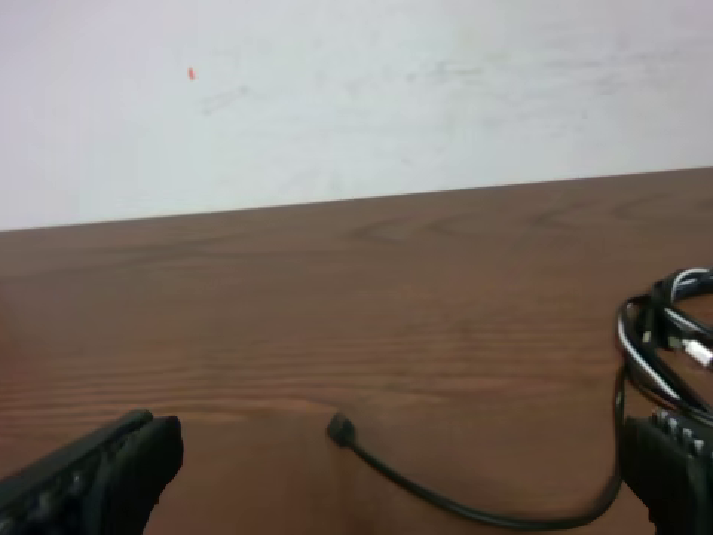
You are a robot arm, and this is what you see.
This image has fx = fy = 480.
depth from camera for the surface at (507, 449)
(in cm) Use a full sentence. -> The camera is separated from the surface at (507, 449) by 27.5 cm.
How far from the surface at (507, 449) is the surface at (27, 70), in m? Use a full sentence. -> From the surface at (27, 70) to the surface at (507, 449) it is 0.619 m.
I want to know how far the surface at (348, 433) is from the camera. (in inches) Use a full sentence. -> In camera coordinates, the surface at (348, 433) has a depth of 11.8 in.
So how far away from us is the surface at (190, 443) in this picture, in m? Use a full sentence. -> The estimated depth of the surface at (190, 443) from the camera is 0.315 m.
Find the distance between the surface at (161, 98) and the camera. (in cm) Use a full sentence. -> The distance between the lens and the surface at (161, 98) is 56.9 cm.
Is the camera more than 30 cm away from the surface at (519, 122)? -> yes
